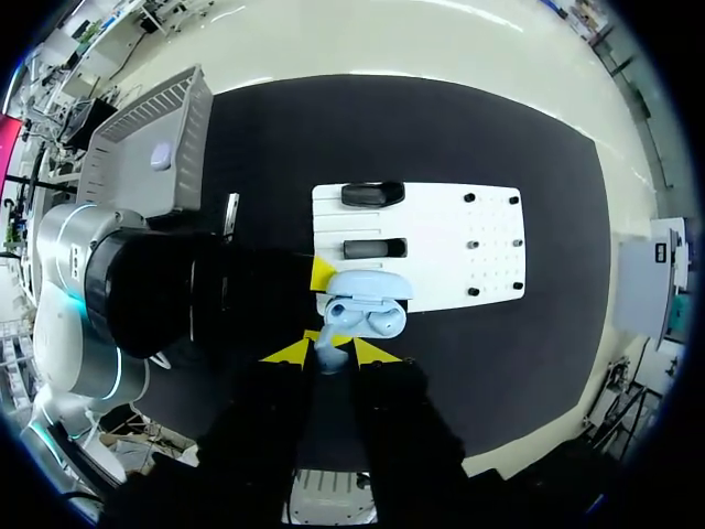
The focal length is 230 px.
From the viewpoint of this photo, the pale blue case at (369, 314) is 5.1 in away.
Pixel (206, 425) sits 11.2 in from the camera.
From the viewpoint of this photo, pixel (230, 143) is 11.0 in away.
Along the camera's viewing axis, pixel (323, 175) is 10.7 in out.
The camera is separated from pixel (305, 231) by 10.8 in.
